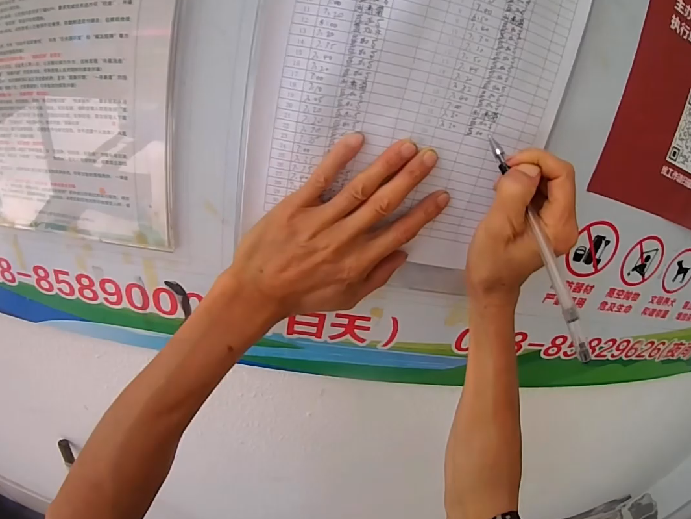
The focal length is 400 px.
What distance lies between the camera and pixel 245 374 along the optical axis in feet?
1.367

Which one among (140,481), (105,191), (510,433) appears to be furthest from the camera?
(510,433)

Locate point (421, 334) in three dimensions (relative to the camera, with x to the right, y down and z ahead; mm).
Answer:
(73, 73, 377)

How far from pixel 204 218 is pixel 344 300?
4.92 inches

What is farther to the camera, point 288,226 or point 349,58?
point 288,226

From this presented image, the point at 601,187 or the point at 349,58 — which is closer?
the point at 349,58

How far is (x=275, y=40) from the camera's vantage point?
21.6 centimetres

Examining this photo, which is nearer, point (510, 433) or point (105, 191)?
point (105, 191)

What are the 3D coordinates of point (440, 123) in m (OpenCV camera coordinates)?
(0.064, -0.092, 0.252)

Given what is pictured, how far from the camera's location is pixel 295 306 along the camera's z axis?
0.974 feet

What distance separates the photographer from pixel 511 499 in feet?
0.984

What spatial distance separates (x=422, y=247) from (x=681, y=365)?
0.544 metres

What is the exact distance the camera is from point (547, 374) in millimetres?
430

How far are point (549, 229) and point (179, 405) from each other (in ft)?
0.873

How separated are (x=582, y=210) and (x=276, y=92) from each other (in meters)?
0.270

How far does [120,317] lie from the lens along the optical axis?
353 millimetres

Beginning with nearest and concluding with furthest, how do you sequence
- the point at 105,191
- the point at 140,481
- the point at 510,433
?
the point at 140,481 → the point at 105,191 → the point at 510,433

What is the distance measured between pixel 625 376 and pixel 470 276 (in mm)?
395

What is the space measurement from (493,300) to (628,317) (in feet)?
0.839

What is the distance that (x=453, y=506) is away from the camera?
0.319 metres

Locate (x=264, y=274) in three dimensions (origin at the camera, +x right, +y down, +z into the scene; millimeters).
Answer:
(-59, 11, 285)

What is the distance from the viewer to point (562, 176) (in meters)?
0.218

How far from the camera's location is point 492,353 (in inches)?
11.52
